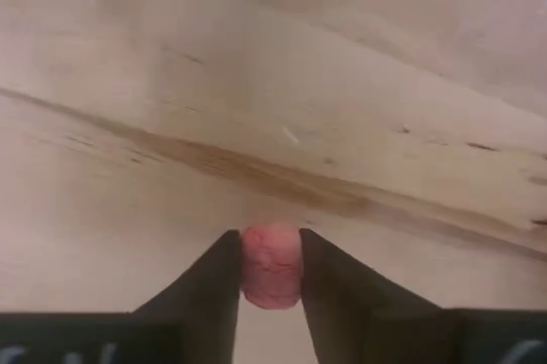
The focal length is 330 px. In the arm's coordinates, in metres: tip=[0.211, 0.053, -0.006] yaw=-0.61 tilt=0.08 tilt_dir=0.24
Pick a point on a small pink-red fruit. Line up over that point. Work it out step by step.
Small pink-red fruit: pixel (269, 272)
Going straight down, the gripper lands at: (271, 240)
Error right in the picture ≈ -0.002 m
Error up in the picture ≈ -0.003 m
Picture right, in the arm's axes = (cos(yaw), sin(yaw)) = (cos(-0.61), sin(-0.61)) = (0.820, -0.573)
Picture up, in the arm's axes = (-sin(yaw), cos(yaw)) = (0.573, 0.820)
Move = error right * picture right + error up * picture up = -0.002 * (0.820, -0.573) + (-0.003) * (0.573, 0.820) = (-0.003, -0.001) m
New position = tip + move = (0.211, 0.053) + (-0.003, -0.001) = (0.208, 0.052) m
Distance to move = sqrt((-0.003)^2 + (-0.001)^2) = 0.003 m
Lined up before moving (within 0.02 m)? 0.003 < 0.02, so yes
